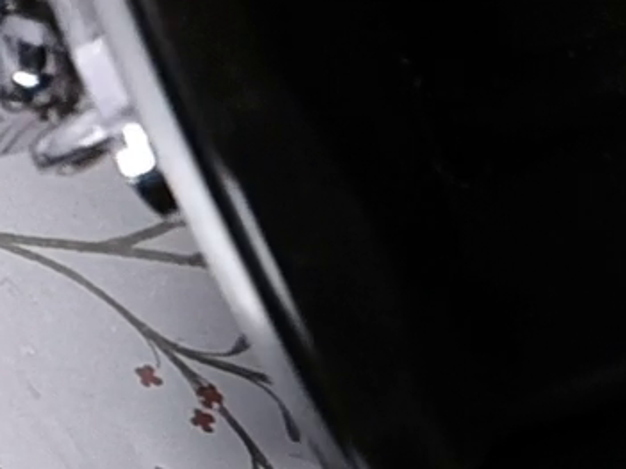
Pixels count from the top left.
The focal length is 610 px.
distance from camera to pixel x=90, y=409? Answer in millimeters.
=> ~92 millimeters.
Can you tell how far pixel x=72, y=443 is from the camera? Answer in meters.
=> ~0.095 meters.
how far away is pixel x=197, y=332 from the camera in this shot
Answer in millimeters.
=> ~83 millimeters.
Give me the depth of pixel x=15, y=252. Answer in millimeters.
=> ~85 millimeters.
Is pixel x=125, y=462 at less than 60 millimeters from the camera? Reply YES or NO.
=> NO.
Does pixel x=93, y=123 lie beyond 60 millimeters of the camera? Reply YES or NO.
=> NO.
